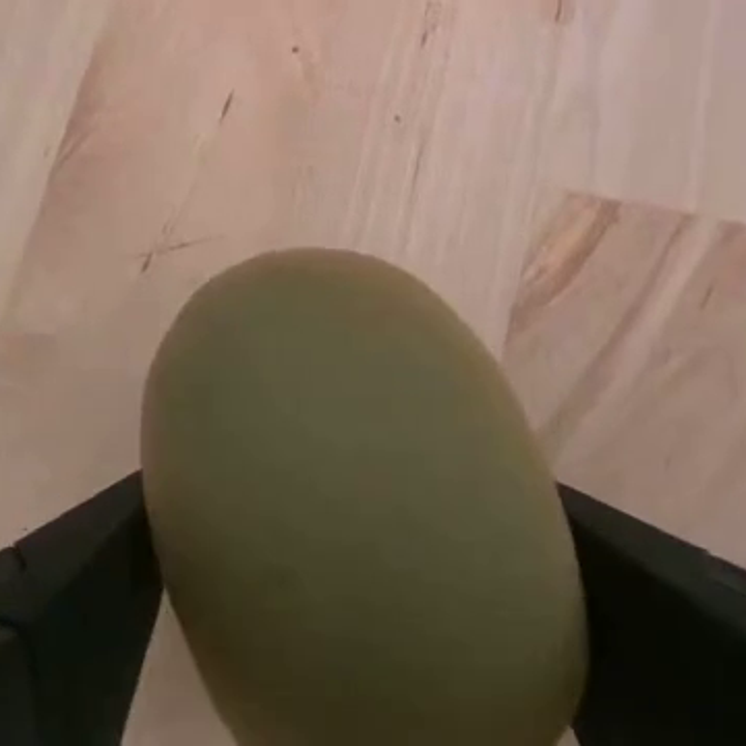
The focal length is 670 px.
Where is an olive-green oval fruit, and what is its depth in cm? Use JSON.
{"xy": [363, 539], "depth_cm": 6.8}
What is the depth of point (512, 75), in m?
0.127
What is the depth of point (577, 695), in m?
0.075
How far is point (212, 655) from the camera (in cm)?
7.4
